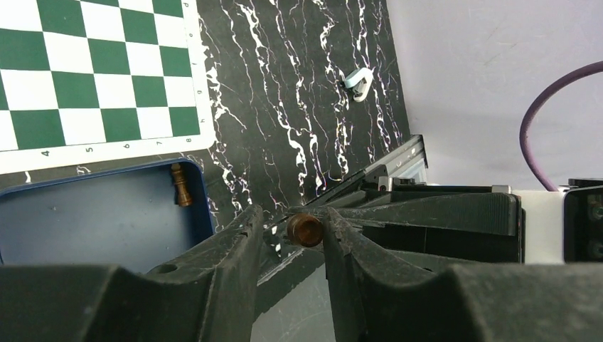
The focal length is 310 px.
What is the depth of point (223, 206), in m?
0.43
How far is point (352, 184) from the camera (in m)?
0.61
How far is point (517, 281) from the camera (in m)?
0.03
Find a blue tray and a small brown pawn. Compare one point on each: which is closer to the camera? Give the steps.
Blue tray: pixel (103, 217), depth ≈ 33.5 cm
Small brown pawn: pixel (185, 201), depth ≈ 38.1 cm
Depths: 33.5 < 38.1
Answer: blue tray
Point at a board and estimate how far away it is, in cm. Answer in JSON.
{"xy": [105, 99], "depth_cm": 33.4}
